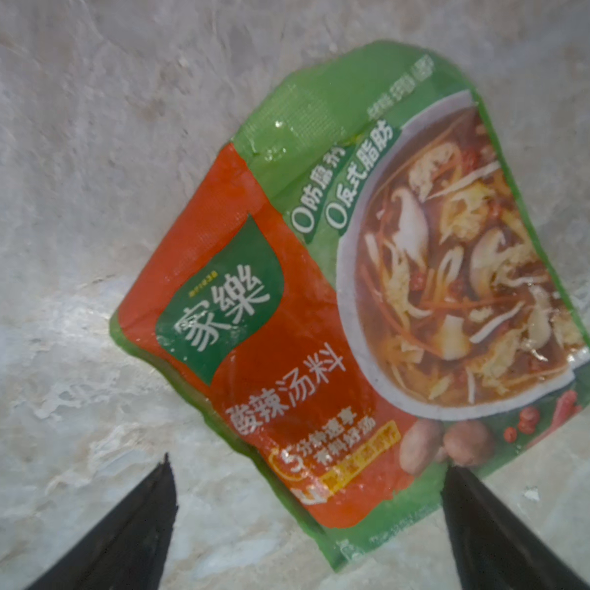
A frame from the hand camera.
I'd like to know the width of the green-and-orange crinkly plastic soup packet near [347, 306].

143 millimeters

